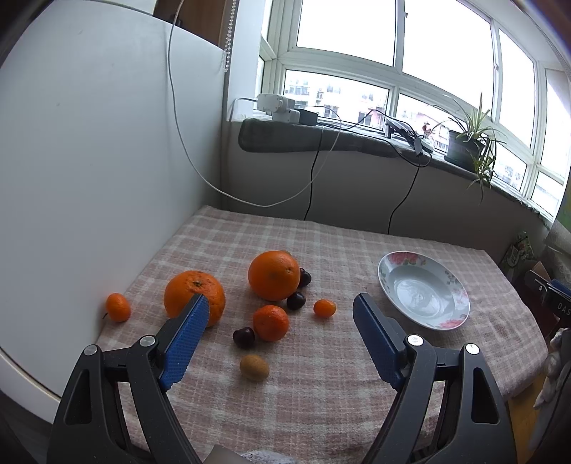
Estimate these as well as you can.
Depth reading at the checked cloth seen at 321,393? Answer in cm. Leave out the unit.
17.7
Estimate how far from the lens the mandarin seen at 270,322 is. Answer in cm. Leave out the unit.
21.6
What is the depth separation between the kiwi seen at 254,368 and pixel 167,119, the farther of the two? Answer in cm. Leave out the unit.
10.6
the depth at pixel 371,395? Answer in cm. Leave out the unit.
17.1
Estimate how far the checked cloth seen at 321,393 lies from the kiwi seen at 254,368 in the physical scene. Answer in cm. Leave out the unit.
7.4
What's the as-the-crow-flies distance from the mandarin seen at 270,322 to pixel 330,389? Answer in cm. Leave out the unit.
9.7
Pixel 358,209 or pixel 323,92, which one's closer?
pixel 358,209
